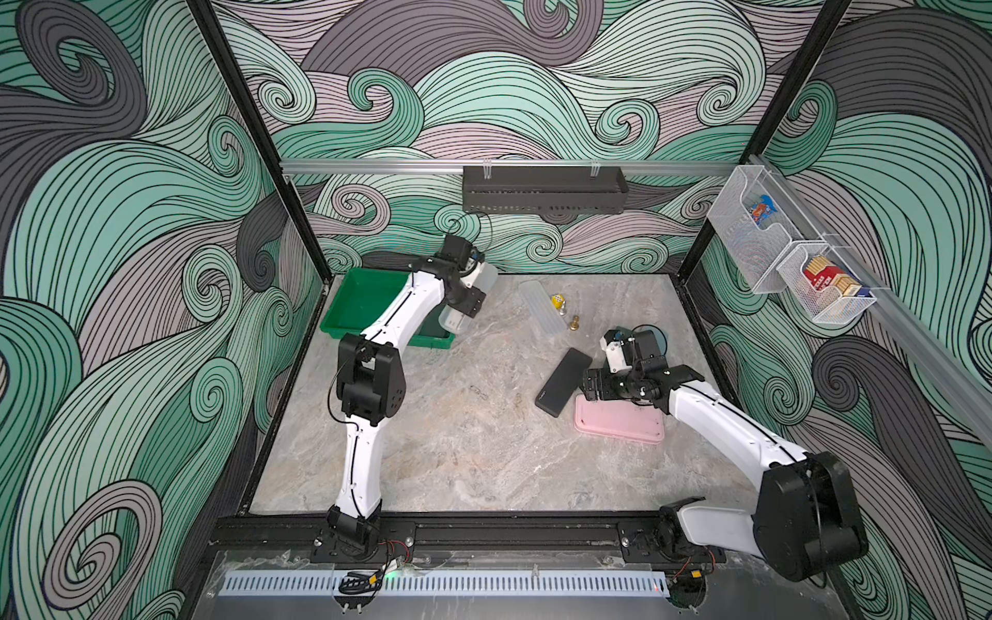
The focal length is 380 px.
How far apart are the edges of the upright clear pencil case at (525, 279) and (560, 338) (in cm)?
23.1
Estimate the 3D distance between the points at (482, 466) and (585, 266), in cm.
72.4
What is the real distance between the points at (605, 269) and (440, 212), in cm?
58.1
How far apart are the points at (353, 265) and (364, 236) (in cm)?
13.7
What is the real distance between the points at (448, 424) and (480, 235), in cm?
57.7
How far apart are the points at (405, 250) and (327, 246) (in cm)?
24.0
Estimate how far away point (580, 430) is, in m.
0.892
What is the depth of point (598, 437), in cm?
89.1
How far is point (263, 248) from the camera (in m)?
0.937
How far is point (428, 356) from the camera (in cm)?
104.0
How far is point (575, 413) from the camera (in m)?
0.910
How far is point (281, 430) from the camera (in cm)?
90.5
